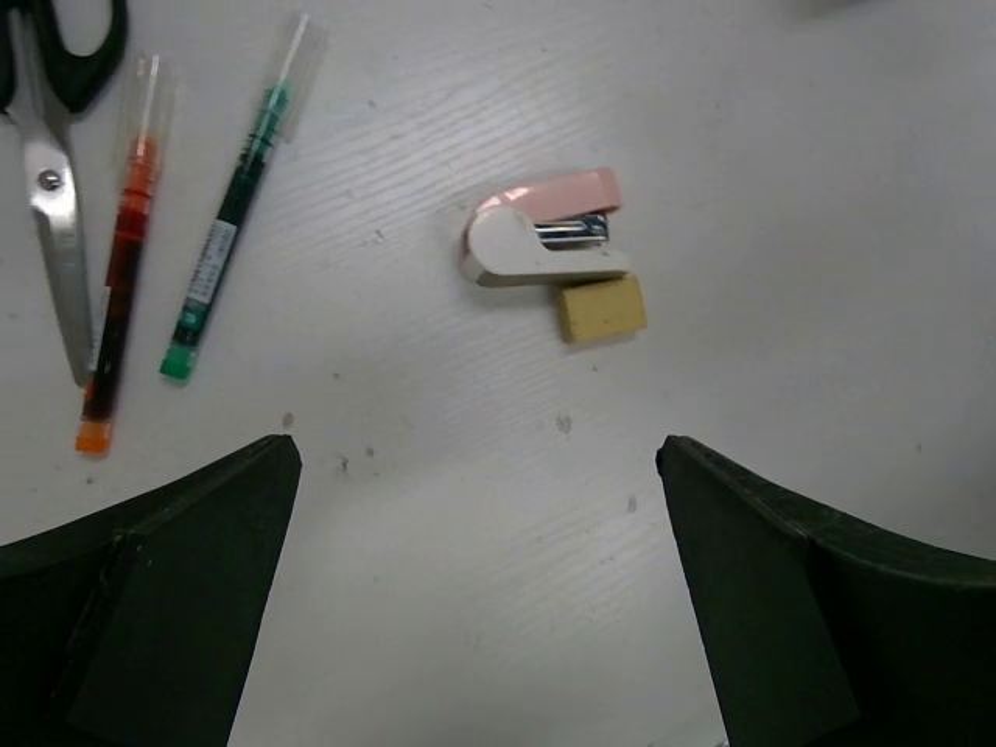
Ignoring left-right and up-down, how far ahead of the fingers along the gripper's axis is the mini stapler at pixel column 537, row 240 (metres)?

Approx. 0.098 m

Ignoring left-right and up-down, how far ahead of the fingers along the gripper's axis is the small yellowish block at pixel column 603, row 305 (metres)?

Approx. 0.094 m

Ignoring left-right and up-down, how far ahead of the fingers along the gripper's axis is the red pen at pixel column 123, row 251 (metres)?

Approx. 0.086 m

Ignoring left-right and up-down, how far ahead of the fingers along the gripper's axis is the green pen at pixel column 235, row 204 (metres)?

Approx. 0.105 m

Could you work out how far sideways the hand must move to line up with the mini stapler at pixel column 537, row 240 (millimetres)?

Right by 19 mm

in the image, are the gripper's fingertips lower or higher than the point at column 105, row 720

Higher

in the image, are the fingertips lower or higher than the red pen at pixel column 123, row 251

Lower

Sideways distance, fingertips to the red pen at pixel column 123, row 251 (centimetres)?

Left by 12.6 cm

